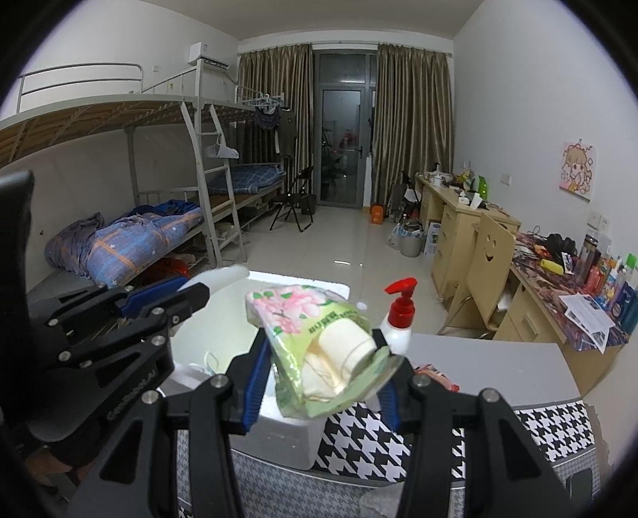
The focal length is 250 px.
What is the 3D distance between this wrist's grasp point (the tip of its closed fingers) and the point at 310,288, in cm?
2.8

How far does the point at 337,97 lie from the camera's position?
10.092ft

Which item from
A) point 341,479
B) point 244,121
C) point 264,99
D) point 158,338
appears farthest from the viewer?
point 244,121

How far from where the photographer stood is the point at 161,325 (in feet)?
0.36

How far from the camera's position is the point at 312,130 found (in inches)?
129.83

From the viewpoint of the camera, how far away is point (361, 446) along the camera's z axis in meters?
0.25

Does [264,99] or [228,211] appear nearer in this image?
[228,211]

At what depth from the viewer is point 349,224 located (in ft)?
10.48

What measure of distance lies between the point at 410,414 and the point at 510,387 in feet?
1.39

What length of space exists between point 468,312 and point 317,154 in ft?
10.56

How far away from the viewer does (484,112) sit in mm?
1726

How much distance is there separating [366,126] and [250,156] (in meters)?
1.91

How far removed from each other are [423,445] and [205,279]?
0.17 meters

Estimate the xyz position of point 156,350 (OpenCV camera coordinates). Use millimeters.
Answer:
(-73, 35, 88)

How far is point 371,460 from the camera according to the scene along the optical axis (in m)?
0.23

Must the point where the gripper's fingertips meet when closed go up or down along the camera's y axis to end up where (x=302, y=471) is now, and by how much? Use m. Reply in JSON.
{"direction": "down", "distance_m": 0.207}

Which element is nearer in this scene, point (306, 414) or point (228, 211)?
point (306, 414)

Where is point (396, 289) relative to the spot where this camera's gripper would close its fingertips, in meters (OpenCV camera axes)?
(0.071, -0.020, 0.093)

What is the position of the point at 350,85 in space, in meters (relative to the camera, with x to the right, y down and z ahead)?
(0.468, -2.849, 2.927)

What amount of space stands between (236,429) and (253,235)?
2881mm

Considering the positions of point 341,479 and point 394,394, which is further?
point 341,479

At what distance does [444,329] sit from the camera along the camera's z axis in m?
1.45

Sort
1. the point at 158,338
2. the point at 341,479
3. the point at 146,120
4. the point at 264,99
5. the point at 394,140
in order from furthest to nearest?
the point at 394,140 > the point at 264,99 > the point at 146,120 > the point at 341,479 > the point at 158,338

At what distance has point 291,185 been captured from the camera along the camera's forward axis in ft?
11.99

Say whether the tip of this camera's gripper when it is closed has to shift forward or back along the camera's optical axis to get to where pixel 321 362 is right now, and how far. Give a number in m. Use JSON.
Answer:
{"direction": "back", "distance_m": 0.032}

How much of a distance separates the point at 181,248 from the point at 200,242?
0.704 feet

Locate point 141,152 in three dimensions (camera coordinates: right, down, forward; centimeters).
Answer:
(-188.1, -126.4, 184.0)
